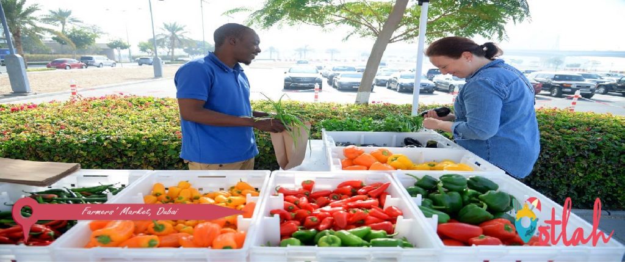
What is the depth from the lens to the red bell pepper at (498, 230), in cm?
168.0
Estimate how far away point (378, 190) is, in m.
2.105
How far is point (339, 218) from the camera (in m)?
1.776
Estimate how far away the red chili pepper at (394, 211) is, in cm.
185.4
